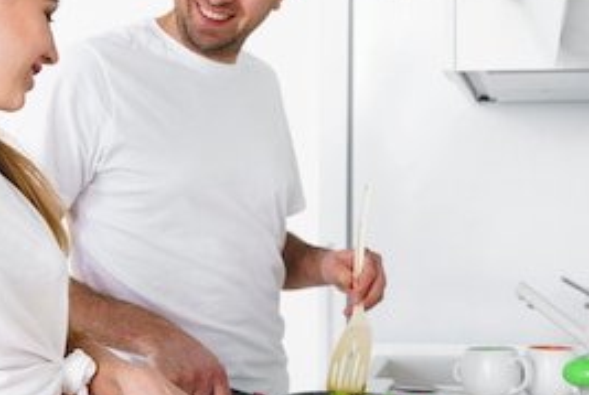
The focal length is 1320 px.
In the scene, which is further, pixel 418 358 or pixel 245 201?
pixel 418 358

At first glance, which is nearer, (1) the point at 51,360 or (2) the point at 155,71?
(1) the point at 51,360

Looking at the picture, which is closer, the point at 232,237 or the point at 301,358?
the point at 232,237

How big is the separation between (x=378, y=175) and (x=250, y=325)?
4.07 feet

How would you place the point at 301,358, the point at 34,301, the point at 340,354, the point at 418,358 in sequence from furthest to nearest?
the point at 301,358, the point at 418,358, the point at 340,354, the point at 34,301

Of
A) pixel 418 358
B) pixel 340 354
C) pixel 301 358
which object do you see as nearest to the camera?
pixel 340 354

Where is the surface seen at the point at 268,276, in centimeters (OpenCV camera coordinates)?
(-4, 13, 214)

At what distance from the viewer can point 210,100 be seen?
2113 mm

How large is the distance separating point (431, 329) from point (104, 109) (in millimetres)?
1448

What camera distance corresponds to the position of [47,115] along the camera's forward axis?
197cm

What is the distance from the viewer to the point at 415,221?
325 centimetres

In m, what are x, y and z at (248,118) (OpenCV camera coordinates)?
(-0.08, -0.13, 2.16)

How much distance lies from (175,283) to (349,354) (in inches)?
11.7

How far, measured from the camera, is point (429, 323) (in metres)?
3.23

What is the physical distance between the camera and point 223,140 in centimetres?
211

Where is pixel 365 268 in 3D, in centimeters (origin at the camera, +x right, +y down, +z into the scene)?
(11, 11, 211)

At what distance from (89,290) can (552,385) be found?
2.77 feet

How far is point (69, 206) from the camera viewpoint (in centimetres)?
203

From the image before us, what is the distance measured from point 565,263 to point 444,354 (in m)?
0.42

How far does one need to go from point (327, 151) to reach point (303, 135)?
0.71 m

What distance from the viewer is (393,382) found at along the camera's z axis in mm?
2802

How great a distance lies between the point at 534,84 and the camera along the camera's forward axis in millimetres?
2692

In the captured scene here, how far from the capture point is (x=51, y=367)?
142 cm
